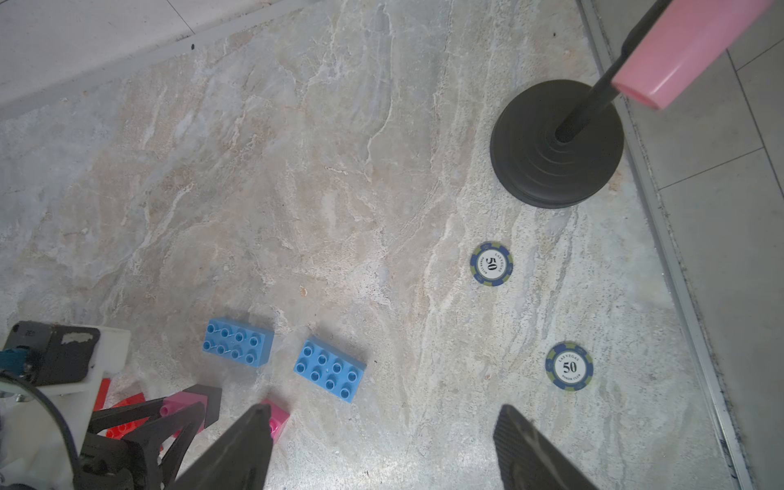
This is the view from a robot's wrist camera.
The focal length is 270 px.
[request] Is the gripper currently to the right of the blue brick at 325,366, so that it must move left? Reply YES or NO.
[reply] YES
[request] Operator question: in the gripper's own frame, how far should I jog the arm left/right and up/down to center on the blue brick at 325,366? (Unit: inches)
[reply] left by 2.1; down by 4.6
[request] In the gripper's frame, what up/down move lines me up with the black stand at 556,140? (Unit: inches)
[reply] up by 2.6
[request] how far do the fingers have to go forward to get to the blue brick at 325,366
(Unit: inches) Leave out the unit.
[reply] 5.2
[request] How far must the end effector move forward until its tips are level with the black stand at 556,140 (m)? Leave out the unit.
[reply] 0.211
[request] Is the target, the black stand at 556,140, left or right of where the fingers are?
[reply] right
